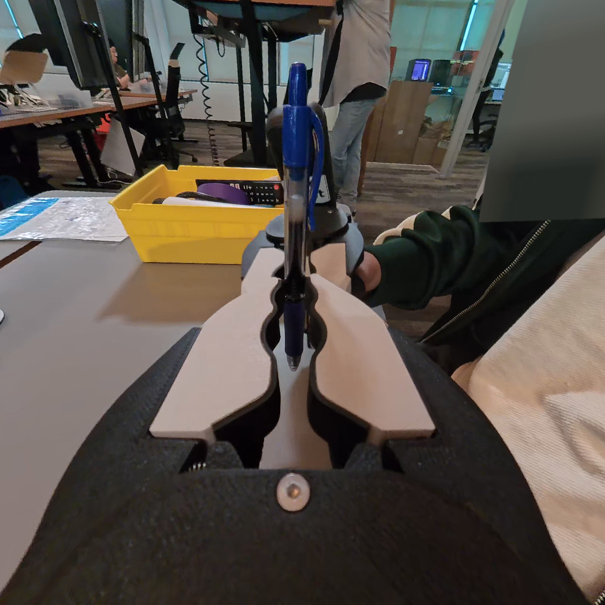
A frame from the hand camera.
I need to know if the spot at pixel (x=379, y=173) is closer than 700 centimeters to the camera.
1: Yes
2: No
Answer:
1
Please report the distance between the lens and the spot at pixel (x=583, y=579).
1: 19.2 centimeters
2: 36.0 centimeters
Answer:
1
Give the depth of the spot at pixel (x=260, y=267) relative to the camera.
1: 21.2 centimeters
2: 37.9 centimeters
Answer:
1
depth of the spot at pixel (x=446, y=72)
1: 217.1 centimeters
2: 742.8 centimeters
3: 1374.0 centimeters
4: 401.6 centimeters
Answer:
4
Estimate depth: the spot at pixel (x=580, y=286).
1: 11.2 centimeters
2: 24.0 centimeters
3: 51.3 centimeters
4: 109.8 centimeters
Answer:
2
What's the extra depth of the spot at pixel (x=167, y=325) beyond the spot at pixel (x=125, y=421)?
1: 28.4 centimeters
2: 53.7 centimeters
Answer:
1
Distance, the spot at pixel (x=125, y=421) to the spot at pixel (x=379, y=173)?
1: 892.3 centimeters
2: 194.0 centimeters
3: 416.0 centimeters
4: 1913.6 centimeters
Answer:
3
